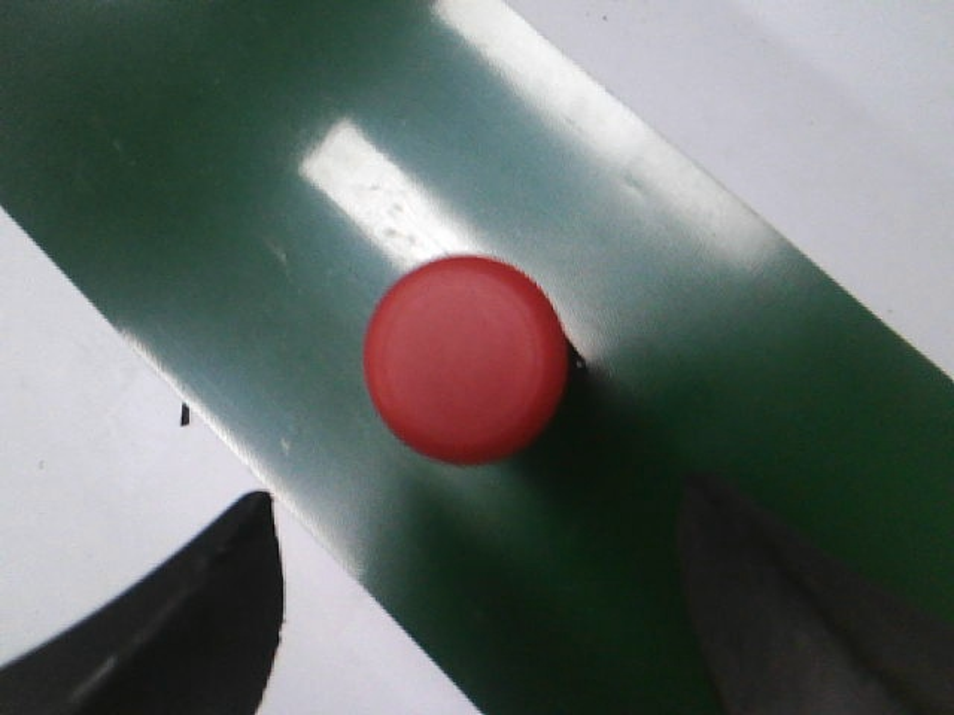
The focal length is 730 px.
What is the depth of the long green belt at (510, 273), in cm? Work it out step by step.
Physical size ≈ 14.5 cm
Endpoints: (303, 517), (640, 122)
Size in the image = √((640 − 303)² + (517 − 122)²) = 519 px
Depth = focal length × physical size / size in the image = 730 × 14.5 / 519 = 20.4 cm
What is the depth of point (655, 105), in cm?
27.0
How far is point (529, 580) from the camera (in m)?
0.199
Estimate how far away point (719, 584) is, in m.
0.099
